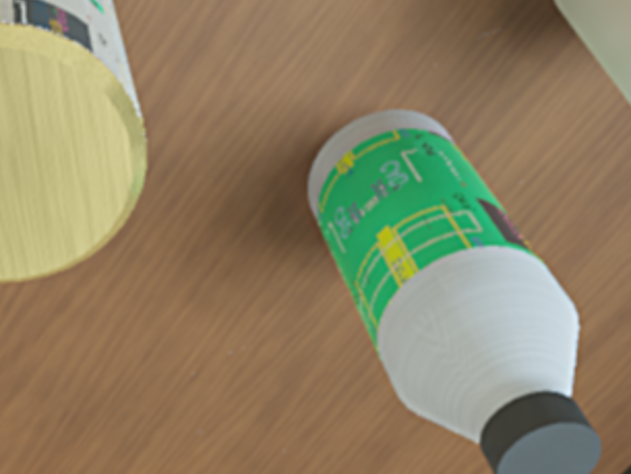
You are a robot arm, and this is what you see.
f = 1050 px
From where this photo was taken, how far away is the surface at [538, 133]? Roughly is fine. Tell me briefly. Maybe 43 cm.
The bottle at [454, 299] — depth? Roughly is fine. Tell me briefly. The camera is 32 cm from the bottle at [454, 299].
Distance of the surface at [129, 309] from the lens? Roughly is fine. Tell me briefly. 42 cm.
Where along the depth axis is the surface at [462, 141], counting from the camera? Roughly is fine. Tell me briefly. It's about 42 cm away.
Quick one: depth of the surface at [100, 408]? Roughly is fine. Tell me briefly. Roughly 45 cm from the viewpoint.
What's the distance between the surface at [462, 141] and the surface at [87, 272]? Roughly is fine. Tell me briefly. My estimate is 16 cm.
